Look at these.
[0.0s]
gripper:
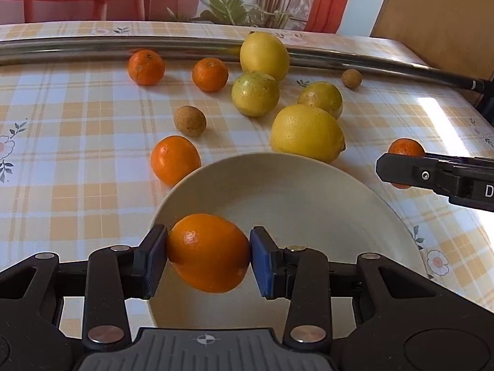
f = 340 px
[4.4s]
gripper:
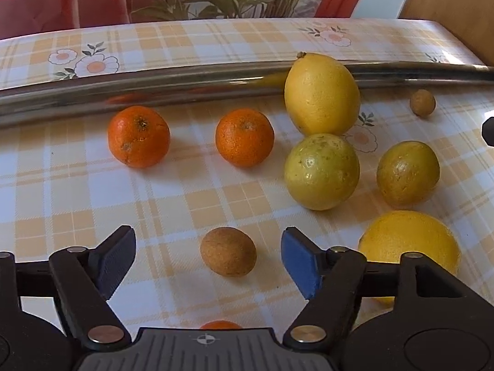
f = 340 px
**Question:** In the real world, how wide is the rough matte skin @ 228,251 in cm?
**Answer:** Just about 2.9 centimetres.

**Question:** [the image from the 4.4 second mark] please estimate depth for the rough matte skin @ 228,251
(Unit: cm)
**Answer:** 16.3 centimetres, roughly.

